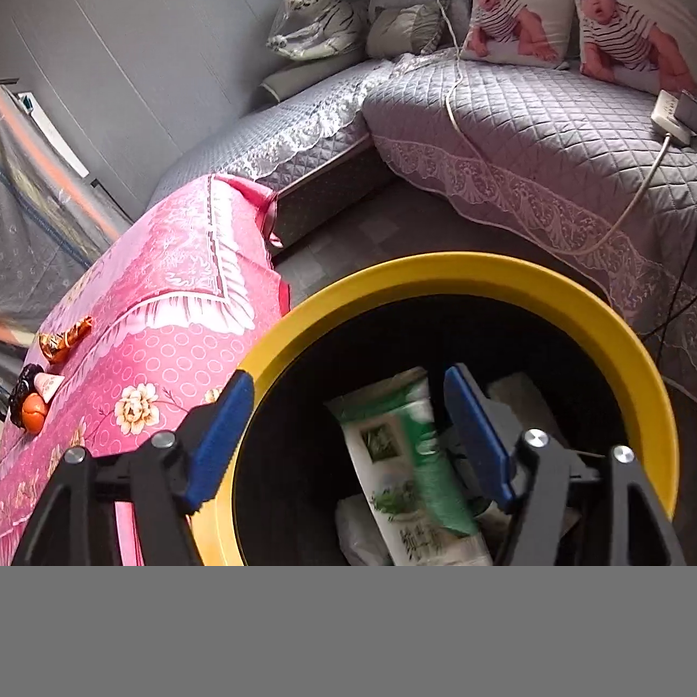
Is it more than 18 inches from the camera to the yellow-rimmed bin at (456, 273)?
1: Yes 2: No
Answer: 2
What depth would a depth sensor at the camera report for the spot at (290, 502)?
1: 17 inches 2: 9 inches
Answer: 2
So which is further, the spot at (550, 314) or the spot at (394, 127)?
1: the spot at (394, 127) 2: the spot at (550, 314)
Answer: 1
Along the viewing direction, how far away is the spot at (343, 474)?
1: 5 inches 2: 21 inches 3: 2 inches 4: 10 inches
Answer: 4
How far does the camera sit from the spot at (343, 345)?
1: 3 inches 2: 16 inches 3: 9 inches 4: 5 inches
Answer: 3
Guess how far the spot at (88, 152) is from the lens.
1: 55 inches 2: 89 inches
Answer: 1
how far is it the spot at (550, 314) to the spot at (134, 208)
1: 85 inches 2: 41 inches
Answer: 1
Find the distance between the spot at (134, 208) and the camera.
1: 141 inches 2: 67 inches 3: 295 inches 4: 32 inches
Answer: 2
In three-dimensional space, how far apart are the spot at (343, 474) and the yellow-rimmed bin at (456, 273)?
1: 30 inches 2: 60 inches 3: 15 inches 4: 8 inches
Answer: 4
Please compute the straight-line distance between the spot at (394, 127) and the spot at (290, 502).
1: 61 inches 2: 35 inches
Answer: 2
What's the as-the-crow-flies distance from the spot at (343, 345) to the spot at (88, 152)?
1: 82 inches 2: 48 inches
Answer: 1
